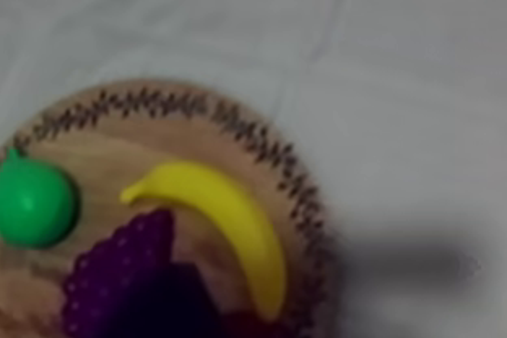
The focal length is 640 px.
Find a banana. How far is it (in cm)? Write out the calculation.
Position in the image: (186, 182)
Endpoints: (154, 169), (287, 282)
Apparent size = √((287 − 154)² + (282 − 169)²) = 175 px
True size ≈ 12.3 cm
Distance = focal length × true size / apparent size = 640 × 12.3 / 175 = 45.0 cm
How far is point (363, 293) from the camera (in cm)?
41.0
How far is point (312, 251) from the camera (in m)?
0.419
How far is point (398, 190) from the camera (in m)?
0.428
